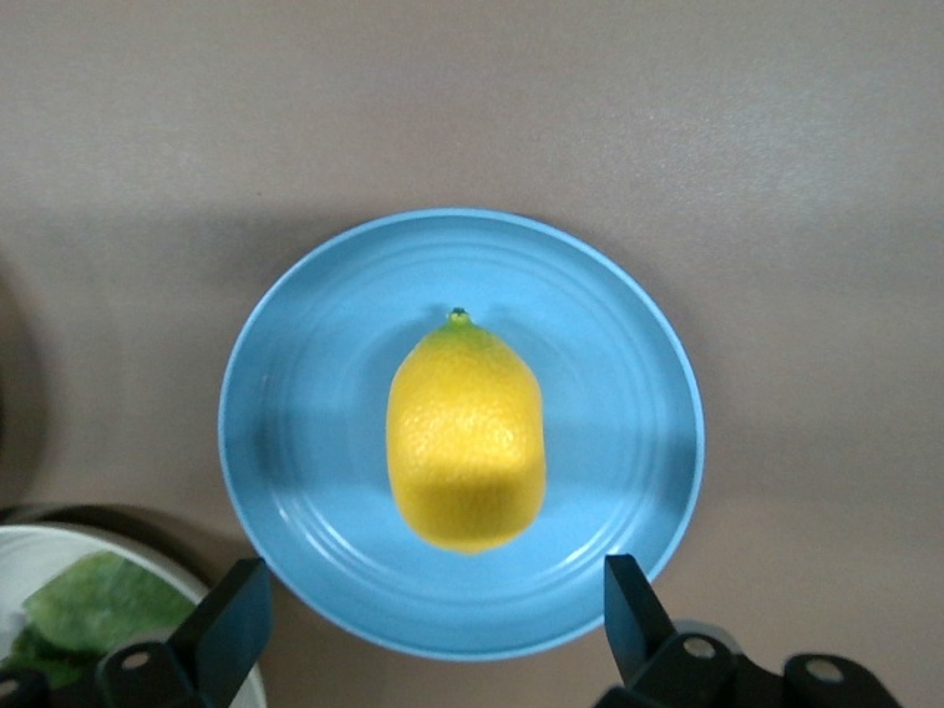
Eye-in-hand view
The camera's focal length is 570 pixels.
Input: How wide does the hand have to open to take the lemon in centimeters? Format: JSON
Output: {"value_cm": 5.5}
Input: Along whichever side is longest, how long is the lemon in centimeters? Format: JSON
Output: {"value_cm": 8.9}
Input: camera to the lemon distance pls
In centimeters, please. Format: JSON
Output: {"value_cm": 19.2}
